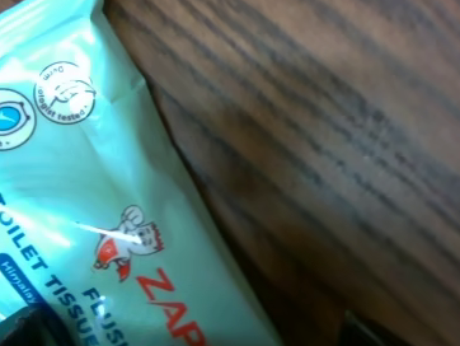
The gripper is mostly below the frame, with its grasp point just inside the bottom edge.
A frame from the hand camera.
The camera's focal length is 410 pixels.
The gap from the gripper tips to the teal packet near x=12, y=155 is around 56 mm.
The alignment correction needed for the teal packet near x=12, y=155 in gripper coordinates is 39 mm to the left and 38 mm up.
